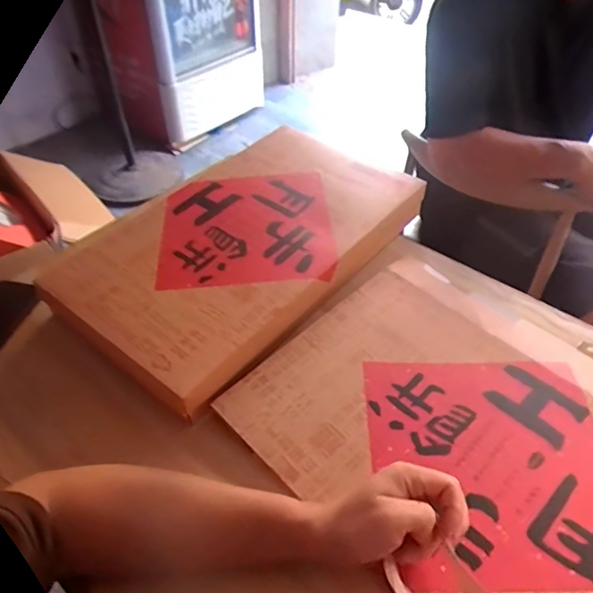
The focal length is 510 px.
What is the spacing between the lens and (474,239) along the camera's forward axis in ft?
3.862

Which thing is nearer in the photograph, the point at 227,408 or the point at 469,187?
the point at 227,408

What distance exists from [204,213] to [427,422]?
0.403m

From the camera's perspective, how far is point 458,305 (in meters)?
0.652

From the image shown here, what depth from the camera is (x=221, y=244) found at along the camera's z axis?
0.682 m

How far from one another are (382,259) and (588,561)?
1.384 feet

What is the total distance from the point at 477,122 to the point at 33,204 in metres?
1.100

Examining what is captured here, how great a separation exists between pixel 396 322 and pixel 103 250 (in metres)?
0.397

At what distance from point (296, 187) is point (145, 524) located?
0.498m

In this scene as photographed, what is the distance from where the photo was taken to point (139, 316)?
22.94 inches

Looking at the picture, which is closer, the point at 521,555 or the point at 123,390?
the point at 521,555

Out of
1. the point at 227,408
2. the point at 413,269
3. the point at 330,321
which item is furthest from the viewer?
the point at 413,269

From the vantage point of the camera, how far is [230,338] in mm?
564

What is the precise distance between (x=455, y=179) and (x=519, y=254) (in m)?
0.271

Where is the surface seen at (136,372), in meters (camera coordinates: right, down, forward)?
(-0.171, 0.081, 0.546)

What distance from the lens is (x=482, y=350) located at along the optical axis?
60.6 cm

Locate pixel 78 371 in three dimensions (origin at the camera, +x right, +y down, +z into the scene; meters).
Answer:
(-0.252, 0.086, 0.592)

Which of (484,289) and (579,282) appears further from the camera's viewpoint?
(579,282)

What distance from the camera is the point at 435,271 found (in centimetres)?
70.2

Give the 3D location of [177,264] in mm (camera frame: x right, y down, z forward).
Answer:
(-150, -40, 647)

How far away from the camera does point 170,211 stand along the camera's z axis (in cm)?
74.2

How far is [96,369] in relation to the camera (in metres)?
0.579

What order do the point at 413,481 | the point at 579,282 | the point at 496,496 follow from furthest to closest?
the point at 579,282
the point at 496,496
the point at 413,481
